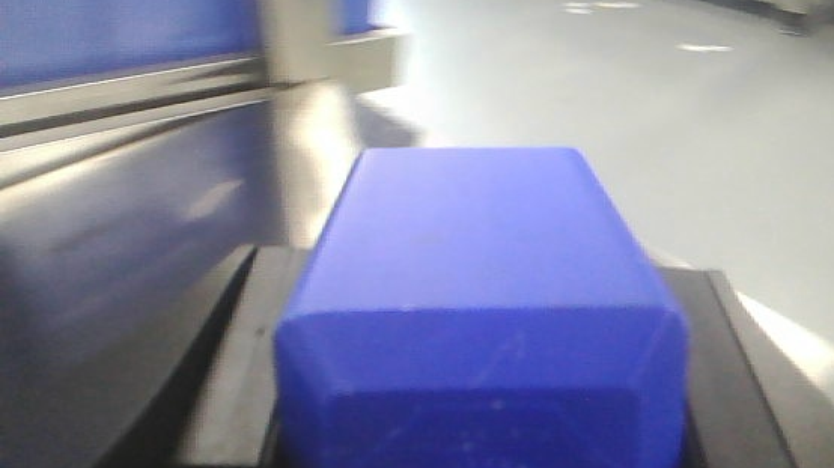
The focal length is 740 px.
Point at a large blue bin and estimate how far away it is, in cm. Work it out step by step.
Position in the image: (479, 340)
Opposite edges: (276, 346), (685, 346)
Size in pixels = 685 - 276 = 409 px
Physical size ≈ 4.1 cm
Distance from the camera = focal length · physical size / size in pixels = 740 · 4.1 / 409 = 7.4 cm
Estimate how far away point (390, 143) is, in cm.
67.6
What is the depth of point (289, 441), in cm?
7.7
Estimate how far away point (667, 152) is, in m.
2.46
